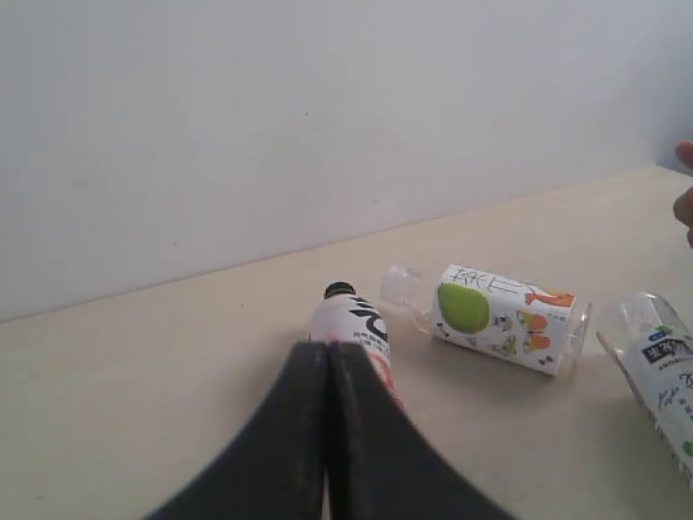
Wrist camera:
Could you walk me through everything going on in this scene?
Three bottle-like objects with mostly white wrappings or labels lie on a plain tan surface, with a pale wall behind them. A dark, blurry gripper reaches in from the bottom of the view. Part of what looks like a hand shows at the right edge.
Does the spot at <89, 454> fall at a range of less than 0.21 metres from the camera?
No
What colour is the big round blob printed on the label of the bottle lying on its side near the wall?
The round blob is green.
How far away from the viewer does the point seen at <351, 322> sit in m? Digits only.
0.483
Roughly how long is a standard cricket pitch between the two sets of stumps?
About 20 metres (22 yards)
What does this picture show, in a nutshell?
It shows a dark gripper reaching towards a few bottle-like items with printed white labels lying on a tan tabletop.
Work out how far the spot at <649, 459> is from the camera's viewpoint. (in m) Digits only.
0.463
